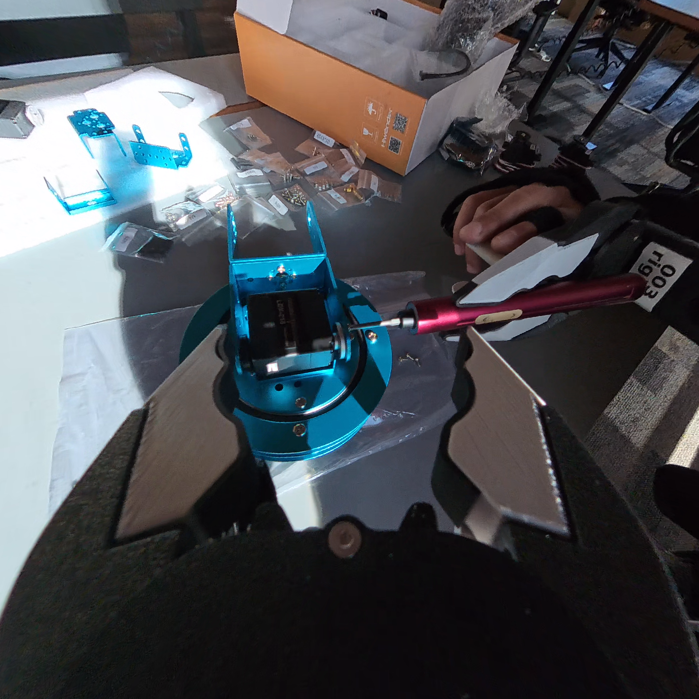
What's nearer the camera in this picture, the surface at x=196, y=327 or the surface at x=555, y=133?
Answer:
The surface at x=196, y=327.
which one is more distant the surface at x=14, y=538 or the surface at x=204, y=162
Answer:
The surface at x=204, y=162.
Guess how far the surface at x=166, y=319 is from the lens. Roughly is fine.
Answer:
25 centimetres.
